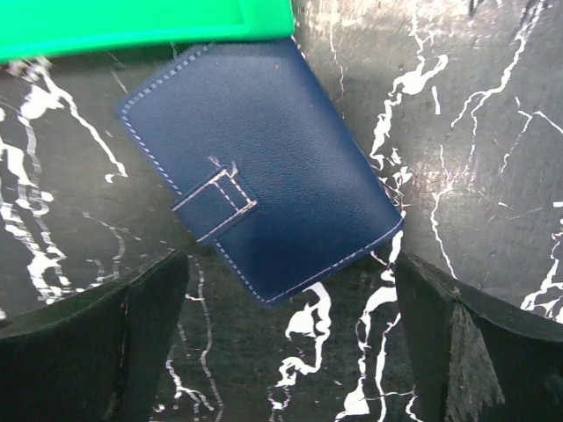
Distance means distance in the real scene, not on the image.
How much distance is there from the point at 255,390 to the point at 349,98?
0.552 ft

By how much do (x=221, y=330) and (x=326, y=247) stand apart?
86 mm

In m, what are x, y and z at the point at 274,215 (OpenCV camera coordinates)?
(-0.003, 0.002, 0.156)

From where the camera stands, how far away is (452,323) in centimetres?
8.7

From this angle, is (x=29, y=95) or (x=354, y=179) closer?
(x=354, y=179)

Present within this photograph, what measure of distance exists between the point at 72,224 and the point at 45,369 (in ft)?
0.471

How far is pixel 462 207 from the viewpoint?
0.549 ft

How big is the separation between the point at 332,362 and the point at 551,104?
162mm

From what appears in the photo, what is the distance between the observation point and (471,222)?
16.9 centimetres

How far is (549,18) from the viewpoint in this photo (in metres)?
0.138

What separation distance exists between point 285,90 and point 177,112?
0.136 feet

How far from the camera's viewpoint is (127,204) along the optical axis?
7.45 inches

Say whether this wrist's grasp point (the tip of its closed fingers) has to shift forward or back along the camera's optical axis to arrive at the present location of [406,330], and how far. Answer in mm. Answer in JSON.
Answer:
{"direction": "back", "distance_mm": 23}

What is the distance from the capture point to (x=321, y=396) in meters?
0.215

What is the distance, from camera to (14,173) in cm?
19.1

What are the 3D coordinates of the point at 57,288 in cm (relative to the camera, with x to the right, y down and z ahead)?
(-12.0, 4.2, 21.2)

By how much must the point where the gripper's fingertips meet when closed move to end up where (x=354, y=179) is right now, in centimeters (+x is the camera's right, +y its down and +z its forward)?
(2.6, -3.2, 0.2)

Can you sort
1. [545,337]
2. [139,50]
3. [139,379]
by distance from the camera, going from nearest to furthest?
[545,337] → [139,379] → [139,50]

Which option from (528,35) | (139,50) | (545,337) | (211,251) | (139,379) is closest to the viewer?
(545,337)

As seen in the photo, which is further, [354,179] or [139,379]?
[354,179]

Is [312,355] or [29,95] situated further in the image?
[312,355]

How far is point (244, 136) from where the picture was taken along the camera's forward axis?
0.147 meters

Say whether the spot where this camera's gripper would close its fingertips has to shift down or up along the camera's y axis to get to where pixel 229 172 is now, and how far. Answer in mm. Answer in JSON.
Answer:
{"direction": "up", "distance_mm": 34}

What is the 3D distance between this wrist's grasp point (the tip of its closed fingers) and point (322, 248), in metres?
0.018

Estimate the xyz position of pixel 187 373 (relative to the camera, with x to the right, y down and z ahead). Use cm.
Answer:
(-5.3, 9.3, 22.1)

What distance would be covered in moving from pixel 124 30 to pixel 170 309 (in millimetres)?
94

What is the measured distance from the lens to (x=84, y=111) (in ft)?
0.578
